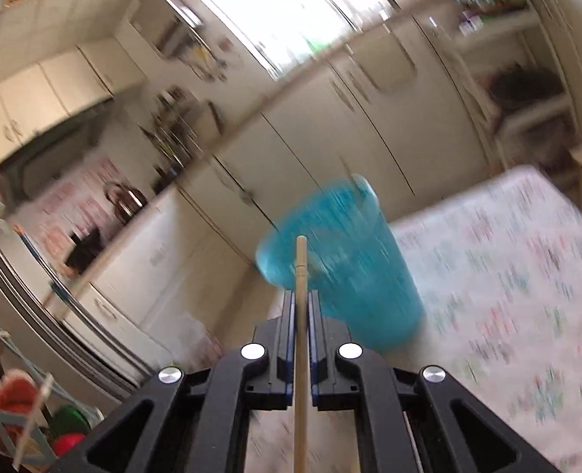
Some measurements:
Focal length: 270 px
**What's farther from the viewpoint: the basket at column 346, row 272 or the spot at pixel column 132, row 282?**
The spot at pixel column 132, row 282 is further away.

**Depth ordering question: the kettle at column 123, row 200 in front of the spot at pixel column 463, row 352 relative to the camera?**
no

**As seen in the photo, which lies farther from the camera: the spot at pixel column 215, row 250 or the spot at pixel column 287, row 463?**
The spot at pixel column 215, row 250 is further.

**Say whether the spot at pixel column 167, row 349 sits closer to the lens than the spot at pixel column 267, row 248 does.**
no

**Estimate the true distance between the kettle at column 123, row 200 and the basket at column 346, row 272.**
Around 1.677 m, point to point.

